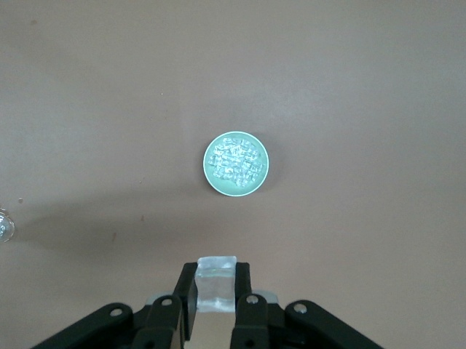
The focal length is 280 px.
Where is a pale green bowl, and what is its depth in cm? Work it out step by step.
Location: (207, 164)
Edges: (203, 164), (269, 164)
Size in the image = 269 - 203 = 66 px
Physical size ~ 13.5 cm
Distance = focal length * physical size / size in the image = 280 * 13.5 / 66 = 57.3 cm
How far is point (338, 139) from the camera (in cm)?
62.0
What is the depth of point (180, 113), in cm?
61.3
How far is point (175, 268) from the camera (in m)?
0.66
